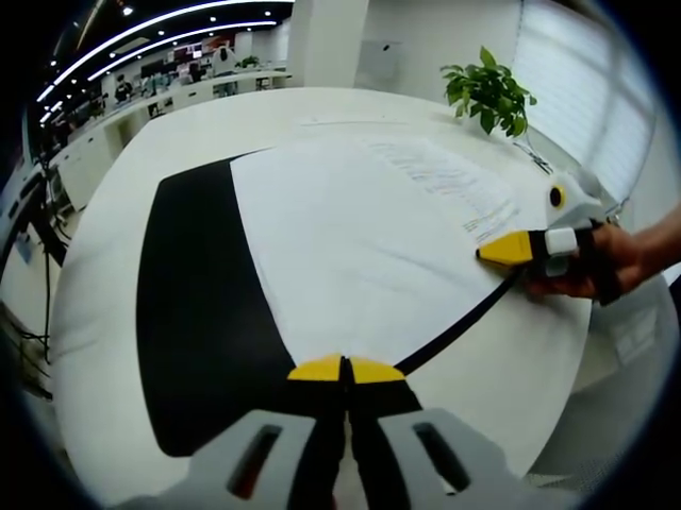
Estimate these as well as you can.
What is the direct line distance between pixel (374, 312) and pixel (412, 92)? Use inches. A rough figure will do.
124 inches.
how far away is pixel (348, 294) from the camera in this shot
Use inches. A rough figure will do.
6 inches.
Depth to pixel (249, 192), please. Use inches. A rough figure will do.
8 inches.
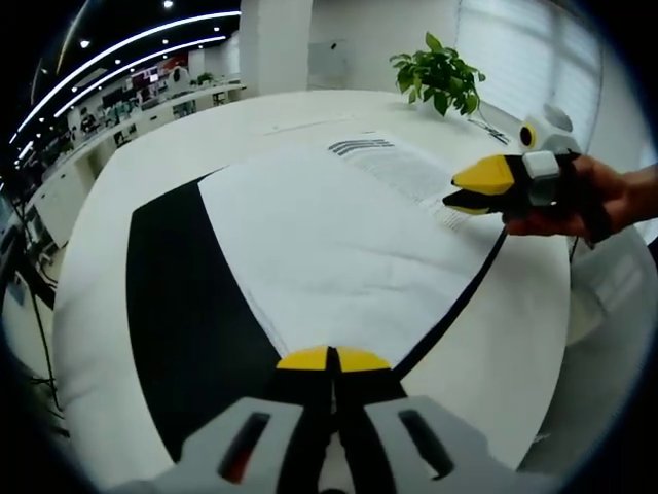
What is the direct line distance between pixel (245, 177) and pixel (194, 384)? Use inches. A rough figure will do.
9 inches.
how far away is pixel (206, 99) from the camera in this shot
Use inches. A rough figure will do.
127 inches.
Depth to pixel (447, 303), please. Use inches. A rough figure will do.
6 inches.
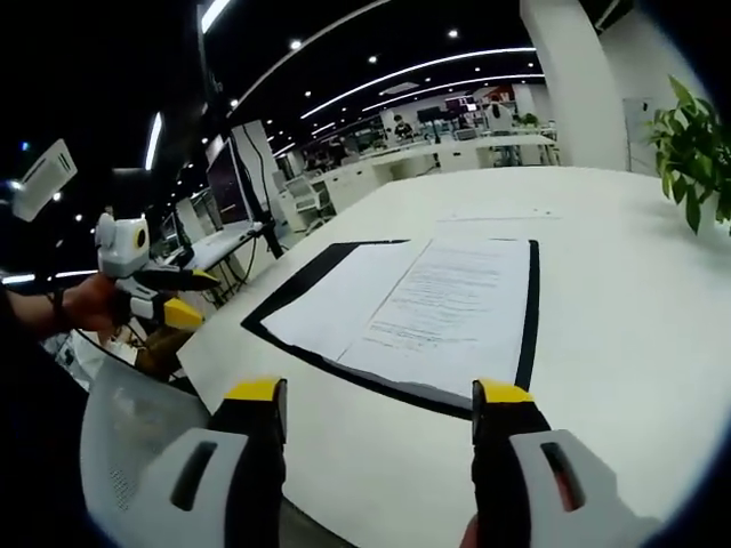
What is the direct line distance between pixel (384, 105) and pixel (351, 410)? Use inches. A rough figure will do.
253 inches.
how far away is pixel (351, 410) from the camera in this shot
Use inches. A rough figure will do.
8 inches.
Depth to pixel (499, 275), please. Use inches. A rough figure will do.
12 inches.
